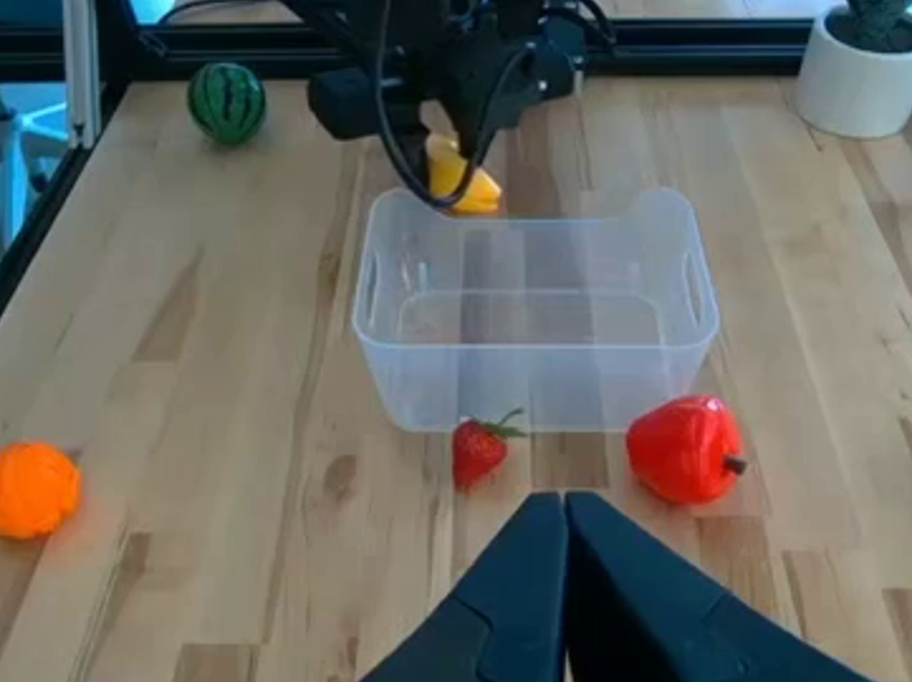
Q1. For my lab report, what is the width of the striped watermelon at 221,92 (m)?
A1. around 0.059 metres

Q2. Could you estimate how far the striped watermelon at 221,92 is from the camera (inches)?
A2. around 25.5 inches

